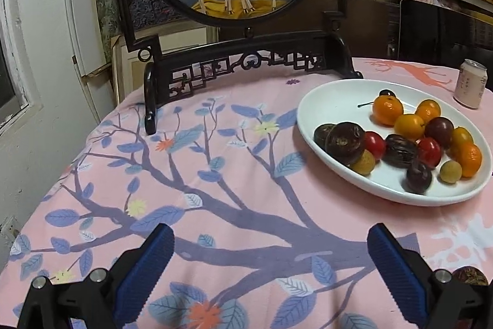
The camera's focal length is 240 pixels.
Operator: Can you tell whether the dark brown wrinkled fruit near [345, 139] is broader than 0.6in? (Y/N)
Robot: Y.
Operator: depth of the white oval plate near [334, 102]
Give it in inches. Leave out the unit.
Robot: 13.1
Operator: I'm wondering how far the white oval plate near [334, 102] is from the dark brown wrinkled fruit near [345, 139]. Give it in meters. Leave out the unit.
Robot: 0.137
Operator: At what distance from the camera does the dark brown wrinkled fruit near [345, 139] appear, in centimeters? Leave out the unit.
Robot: 21.3
